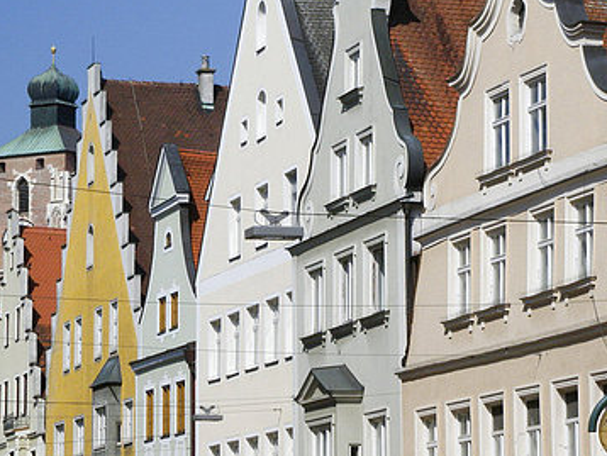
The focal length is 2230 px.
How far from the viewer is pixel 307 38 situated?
52.2m

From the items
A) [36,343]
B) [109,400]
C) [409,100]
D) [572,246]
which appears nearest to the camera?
[572,246]

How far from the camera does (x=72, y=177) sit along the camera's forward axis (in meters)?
75.1

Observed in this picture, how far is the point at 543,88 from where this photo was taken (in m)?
39.7

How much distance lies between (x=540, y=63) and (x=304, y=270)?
12.0 metres

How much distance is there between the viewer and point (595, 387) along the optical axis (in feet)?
122

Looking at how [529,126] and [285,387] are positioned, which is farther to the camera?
[285,387]

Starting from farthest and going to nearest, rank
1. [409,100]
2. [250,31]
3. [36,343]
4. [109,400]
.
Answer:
[36,343] > [109,400] > [250,31] > [409,100]

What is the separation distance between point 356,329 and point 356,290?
2.69 feet

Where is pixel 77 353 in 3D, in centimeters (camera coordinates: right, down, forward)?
(-717, 397, 7090)

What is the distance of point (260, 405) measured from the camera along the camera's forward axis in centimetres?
5284

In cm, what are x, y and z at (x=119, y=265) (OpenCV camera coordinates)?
(-547, 111, 6651)

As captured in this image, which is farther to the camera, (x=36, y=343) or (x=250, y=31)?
(x=36, y=343)

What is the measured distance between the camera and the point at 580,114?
37.9 m

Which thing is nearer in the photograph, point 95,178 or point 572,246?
point 572,246

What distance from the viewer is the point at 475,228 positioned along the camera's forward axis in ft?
137

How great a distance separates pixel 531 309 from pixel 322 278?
33.8ft

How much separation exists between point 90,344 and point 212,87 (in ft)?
32.5

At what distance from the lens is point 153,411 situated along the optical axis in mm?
61594

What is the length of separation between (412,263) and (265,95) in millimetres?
10425

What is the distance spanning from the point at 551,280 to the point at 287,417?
43.5ft

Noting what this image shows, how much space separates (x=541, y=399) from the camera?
3895 centimetres

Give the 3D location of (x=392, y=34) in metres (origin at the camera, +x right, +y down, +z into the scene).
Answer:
(1.87, -4.07, 46.87)
